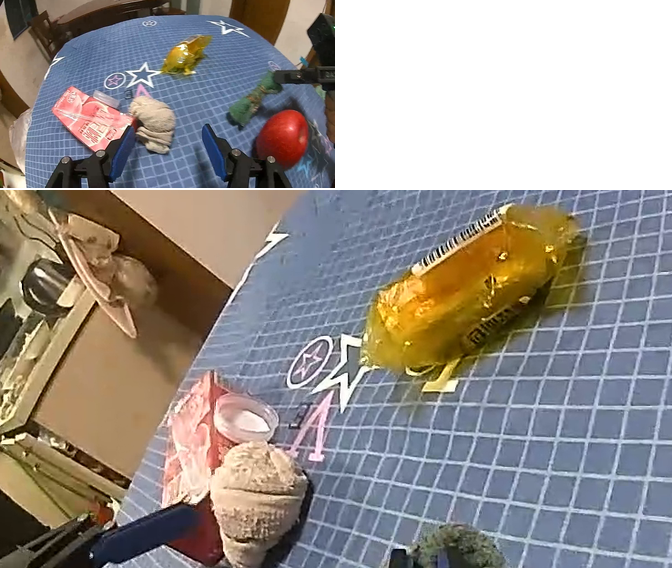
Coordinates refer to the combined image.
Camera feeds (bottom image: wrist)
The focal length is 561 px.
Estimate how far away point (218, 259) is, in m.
1.479
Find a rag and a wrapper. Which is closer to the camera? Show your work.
Rag: pixel (256, 498), depth ≈ 25.8 cm
Wrapper: pixel (470, 293), depth ≈ 22.6 cm
Comparison: 22.6 < 25.8
Closer: wrapper
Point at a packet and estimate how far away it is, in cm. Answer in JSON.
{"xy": [194, 445], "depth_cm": 32.9}
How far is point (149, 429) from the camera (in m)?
1.602
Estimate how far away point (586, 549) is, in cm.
16.9
